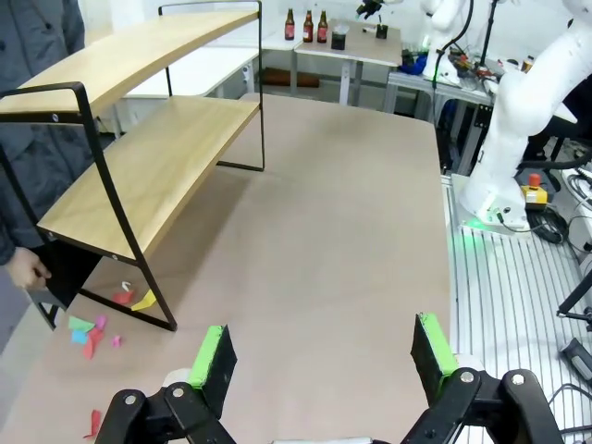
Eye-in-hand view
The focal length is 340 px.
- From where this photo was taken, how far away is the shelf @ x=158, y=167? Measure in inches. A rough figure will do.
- 18 inches.
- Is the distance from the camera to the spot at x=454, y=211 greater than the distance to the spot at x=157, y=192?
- Yes.
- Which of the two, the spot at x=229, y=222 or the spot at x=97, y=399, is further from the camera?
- The spot at x=229, y=222.
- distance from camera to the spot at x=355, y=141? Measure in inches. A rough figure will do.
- 32 inches.
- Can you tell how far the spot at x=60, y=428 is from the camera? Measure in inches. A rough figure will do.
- 12 inches.
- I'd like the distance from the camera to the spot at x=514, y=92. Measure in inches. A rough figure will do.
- 24 inches.
